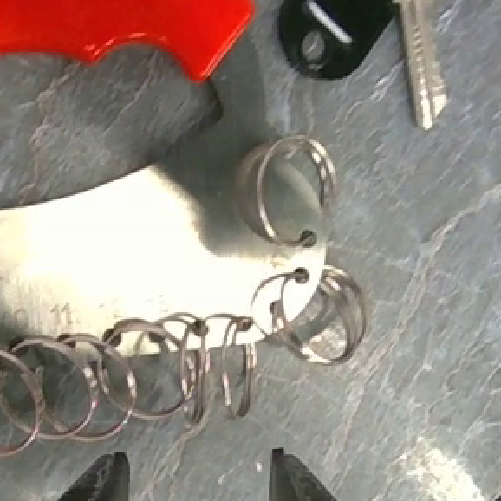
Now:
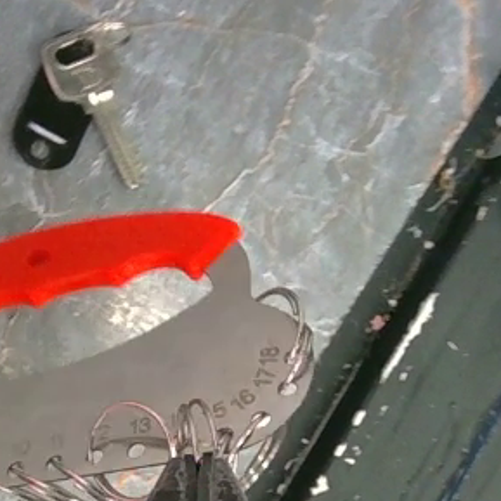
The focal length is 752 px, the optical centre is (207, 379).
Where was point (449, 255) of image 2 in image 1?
out of view
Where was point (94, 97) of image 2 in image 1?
out of view
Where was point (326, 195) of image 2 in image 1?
out of view
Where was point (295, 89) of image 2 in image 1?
out of view
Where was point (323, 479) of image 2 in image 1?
out of view
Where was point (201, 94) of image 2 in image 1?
out of view
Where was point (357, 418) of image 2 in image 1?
out of view
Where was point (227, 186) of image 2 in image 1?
out of view
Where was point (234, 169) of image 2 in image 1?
out of view
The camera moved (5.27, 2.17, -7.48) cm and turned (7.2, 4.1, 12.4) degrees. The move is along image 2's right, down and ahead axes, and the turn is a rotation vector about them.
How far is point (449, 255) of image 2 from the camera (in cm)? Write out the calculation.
Same point in image 1: out of view, so can't triangulate
Depth by eye ≈ 31.9 cm
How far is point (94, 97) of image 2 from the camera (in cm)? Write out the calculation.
Same point in image 1: out of view, so can't triangulate
Depth by eye ≈ 25.0 cm
